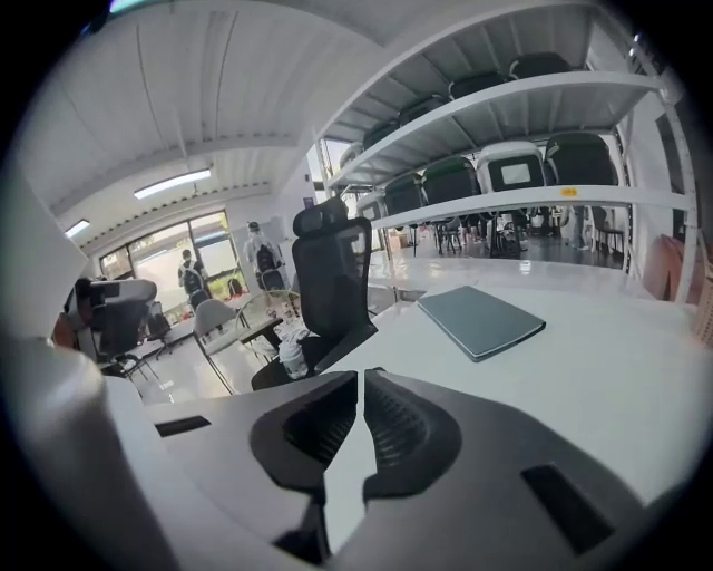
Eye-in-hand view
(1) Depth reading at point (386, 162)? In m, please.
Solution: About 1.08m
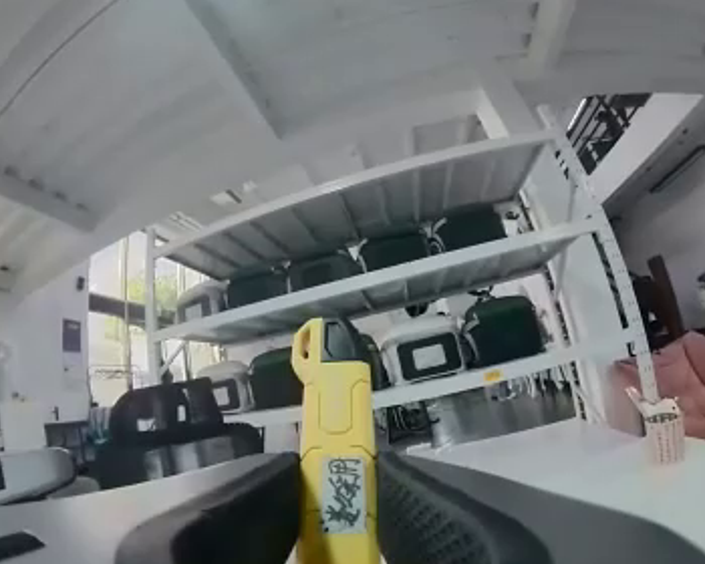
(2) Depth reading at point (466, 262)? In m, please.
Solution: About 1.12m
